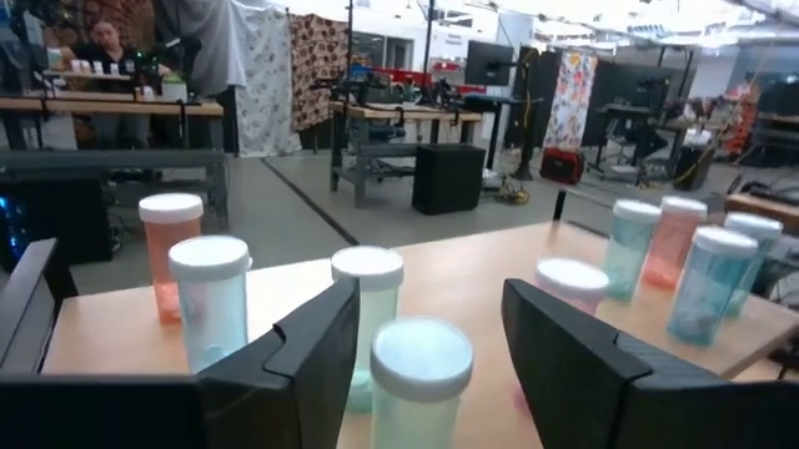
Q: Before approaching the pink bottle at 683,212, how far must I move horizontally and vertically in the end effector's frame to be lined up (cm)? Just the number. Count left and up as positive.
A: -16.7, -2.2
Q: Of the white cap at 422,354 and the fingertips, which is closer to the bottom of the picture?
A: the white cap at 422,354
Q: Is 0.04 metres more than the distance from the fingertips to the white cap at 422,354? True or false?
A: true
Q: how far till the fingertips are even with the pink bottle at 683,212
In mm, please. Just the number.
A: 145
